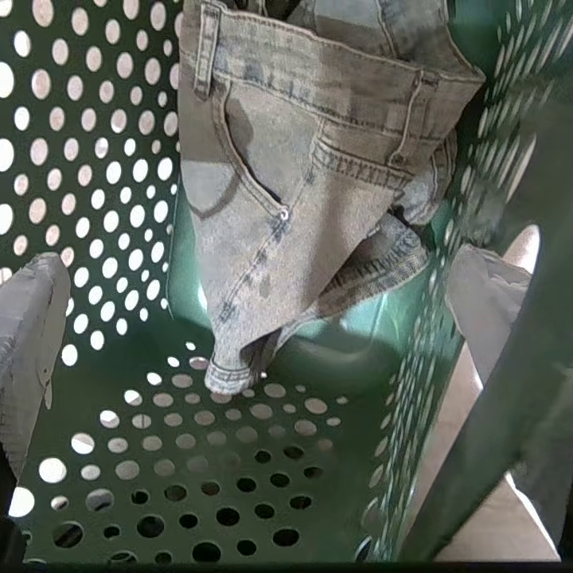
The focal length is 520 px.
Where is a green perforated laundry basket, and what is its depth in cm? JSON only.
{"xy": [1, 98], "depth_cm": 27.4}
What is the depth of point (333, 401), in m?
0.431
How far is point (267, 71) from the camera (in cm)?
30.7
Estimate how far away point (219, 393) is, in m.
0.422
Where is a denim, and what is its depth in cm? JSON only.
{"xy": [319, 116], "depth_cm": 29.8}
